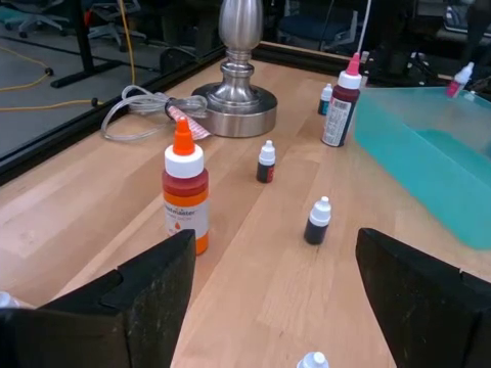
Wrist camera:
Q: Which do the jaws come closer to, the orange-topped bottle near 183,174 or the tiny bottle near 268,151? Reply in plain English.
A: The closer one is the orange-topped bottle.
